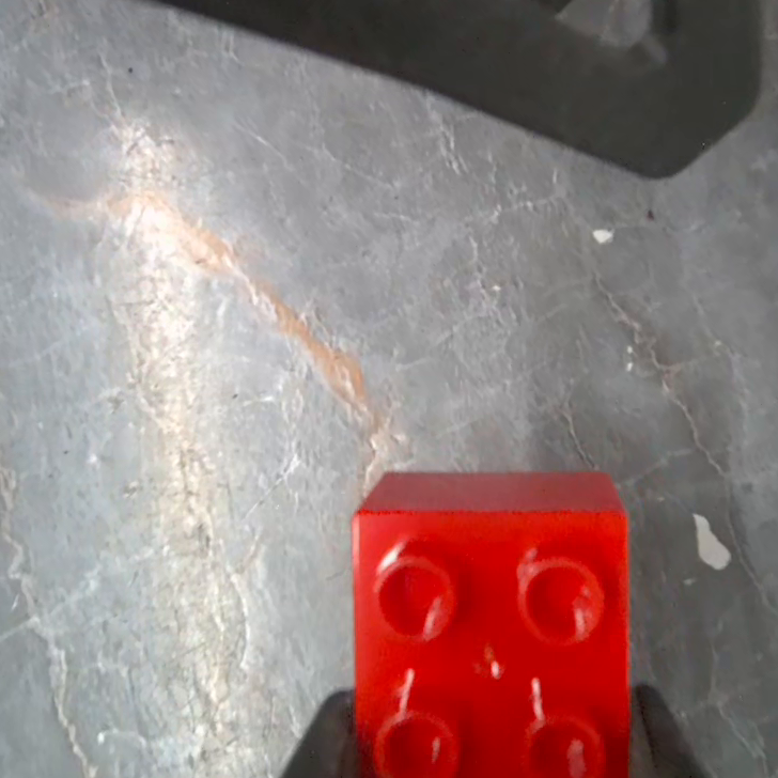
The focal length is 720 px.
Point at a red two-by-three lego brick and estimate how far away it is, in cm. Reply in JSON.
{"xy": [489, 561], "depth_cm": 8.2}
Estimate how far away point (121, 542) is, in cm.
14.9
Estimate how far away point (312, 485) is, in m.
0.150
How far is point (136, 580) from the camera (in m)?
0.149
